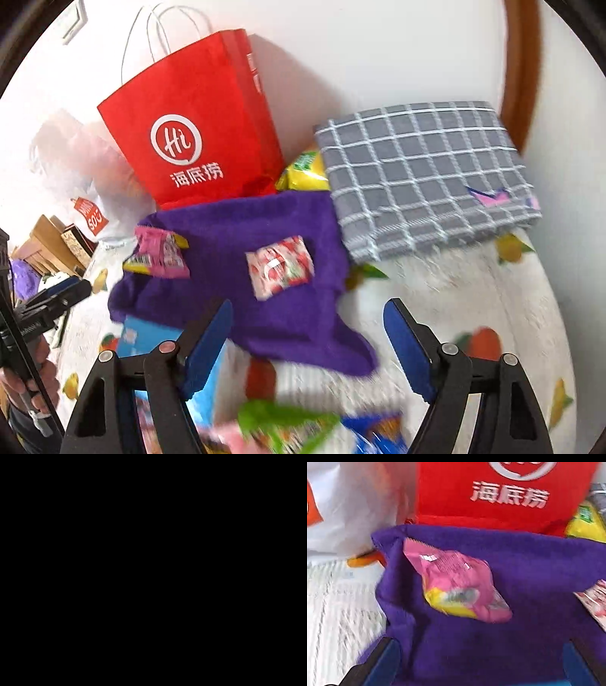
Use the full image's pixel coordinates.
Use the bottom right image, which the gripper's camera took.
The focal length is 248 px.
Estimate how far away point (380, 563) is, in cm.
29.1
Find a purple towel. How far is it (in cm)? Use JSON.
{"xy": [525, 645], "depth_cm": 25.5}
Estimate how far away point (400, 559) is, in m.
0.261
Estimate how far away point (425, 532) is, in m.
0.296
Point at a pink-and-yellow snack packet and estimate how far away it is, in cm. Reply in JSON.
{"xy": [459, 584], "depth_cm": 21.4}
